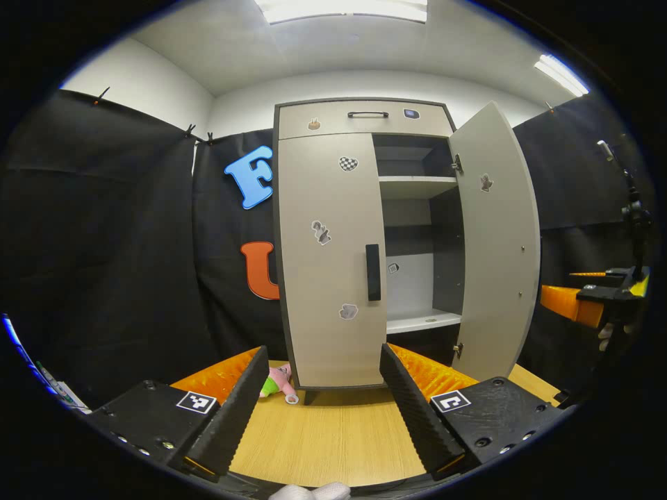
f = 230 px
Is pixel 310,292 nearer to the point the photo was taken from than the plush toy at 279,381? yes
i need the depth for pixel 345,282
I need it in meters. Depth: 0.509 meters.
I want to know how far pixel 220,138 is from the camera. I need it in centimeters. That's 100.9 centimeters.
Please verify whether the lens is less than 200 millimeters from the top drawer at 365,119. no
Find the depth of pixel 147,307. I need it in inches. Its depth is about 23.9 inches.
